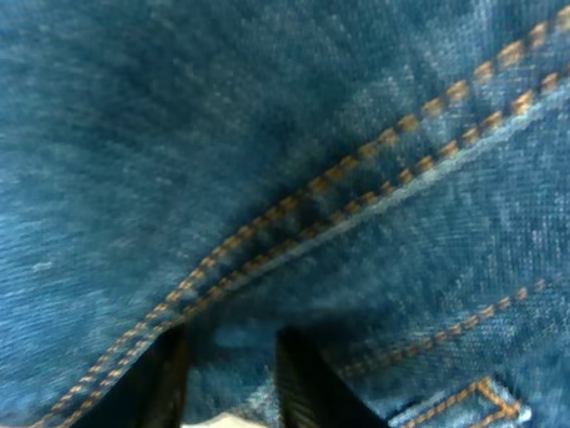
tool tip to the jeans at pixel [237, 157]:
48 mm
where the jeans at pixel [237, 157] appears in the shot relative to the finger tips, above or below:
above
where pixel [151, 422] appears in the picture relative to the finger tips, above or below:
below
